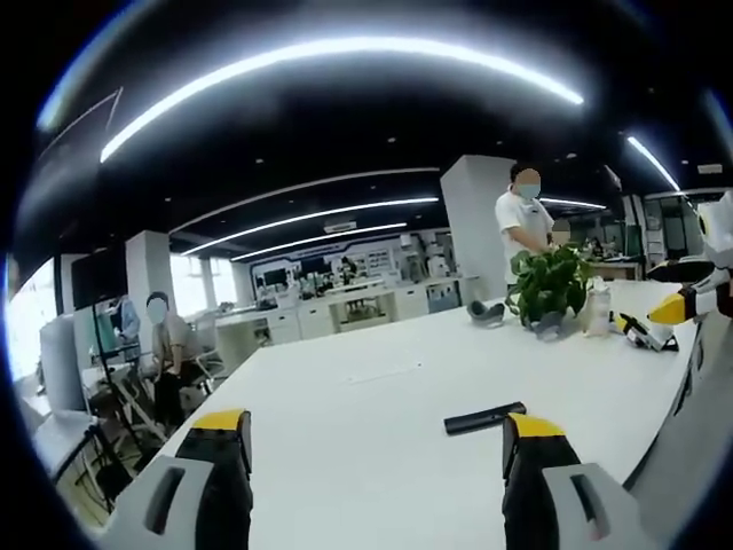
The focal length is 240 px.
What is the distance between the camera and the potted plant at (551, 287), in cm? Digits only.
66.4
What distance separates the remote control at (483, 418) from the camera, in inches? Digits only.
14.0
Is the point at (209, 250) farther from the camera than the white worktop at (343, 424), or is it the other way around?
point at (209, 250)
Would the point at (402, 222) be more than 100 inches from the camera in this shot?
yes
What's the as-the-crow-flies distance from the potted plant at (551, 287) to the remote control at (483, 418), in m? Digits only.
0.556
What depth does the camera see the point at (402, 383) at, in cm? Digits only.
58.0
